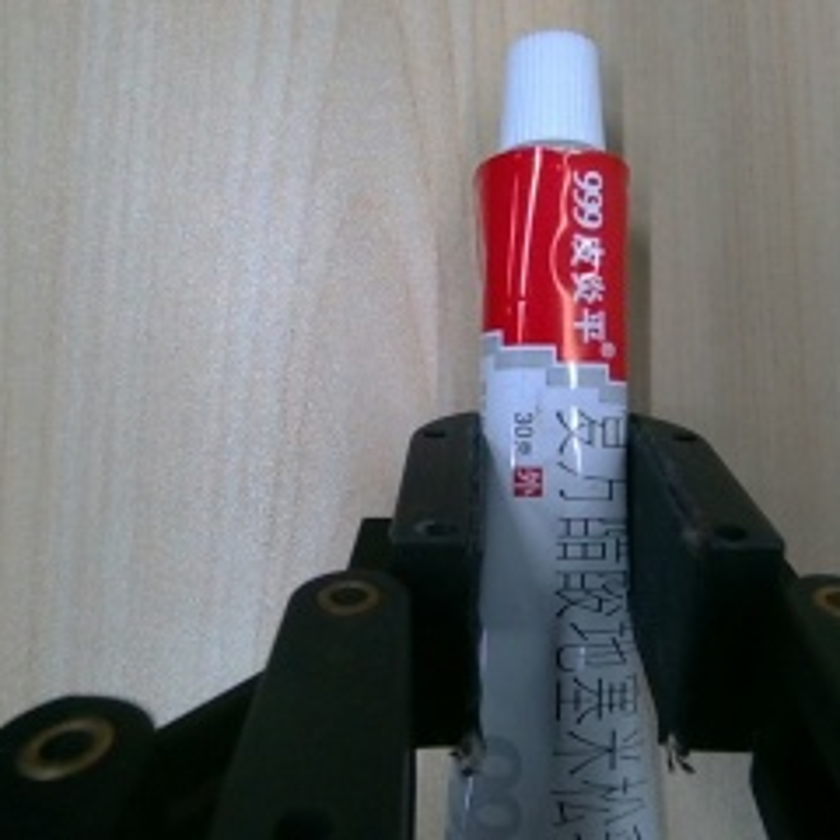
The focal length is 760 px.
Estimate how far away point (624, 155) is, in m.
0.122
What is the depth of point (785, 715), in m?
0.067
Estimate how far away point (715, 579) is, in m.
0.069
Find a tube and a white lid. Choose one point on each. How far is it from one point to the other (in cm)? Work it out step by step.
Tube: at (561, 782), depth ≈ 8.1 cm
White lid: at (551, 103), depth ≈ 8.6 cm
Offset in the image plane ≈ 7.5 cm
Depth offset = 8.6 - 8.1 = 0.5 cm
Straight-line distance = √(offset in the image plane² + depth offset²) = √(7.5² + 0.5²) = 7.5 cm
